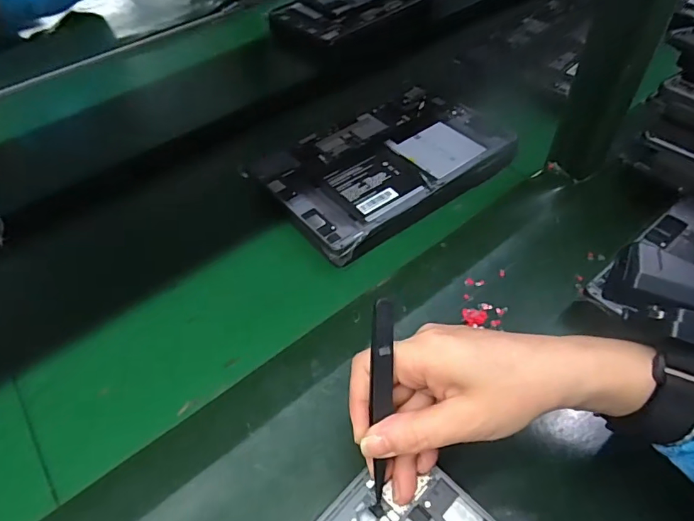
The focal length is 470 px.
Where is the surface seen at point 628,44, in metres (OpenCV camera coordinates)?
(0.222, -0.169, 0.367)

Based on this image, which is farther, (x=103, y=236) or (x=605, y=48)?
(x=103, y=236)

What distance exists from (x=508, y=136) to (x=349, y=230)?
0.706ft

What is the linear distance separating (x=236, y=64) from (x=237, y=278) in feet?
2.126

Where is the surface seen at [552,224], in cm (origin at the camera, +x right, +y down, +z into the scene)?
(19.7, -3.5, 44.7)

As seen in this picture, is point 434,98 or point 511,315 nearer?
point 511,315

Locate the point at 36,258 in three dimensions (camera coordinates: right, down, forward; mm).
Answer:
(-342, -2, 514)

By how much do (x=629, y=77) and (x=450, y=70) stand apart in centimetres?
25.6

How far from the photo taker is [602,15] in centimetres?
37.6

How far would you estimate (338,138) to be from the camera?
1.729ft

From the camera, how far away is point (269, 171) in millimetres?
489

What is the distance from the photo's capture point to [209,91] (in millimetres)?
970

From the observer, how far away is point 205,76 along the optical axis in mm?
947

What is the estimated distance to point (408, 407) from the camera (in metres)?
0.256

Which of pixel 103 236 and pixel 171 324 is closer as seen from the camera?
pixel 171 324

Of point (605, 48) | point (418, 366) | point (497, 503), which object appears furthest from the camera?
point (605, 48)

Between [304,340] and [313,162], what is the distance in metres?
0.207

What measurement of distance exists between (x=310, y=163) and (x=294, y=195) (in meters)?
0.052

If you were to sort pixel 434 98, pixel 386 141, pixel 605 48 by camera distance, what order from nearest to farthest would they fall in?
pixel 605 48, pixel 386 141, pixel 434 98

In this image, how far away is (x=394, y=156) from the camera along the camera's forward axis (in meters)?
0.503

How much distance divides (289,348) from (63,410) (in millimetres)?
182

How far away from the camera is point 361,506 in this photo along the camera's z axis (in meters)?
0.255

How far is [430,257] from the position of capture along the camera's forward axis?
1.398ft
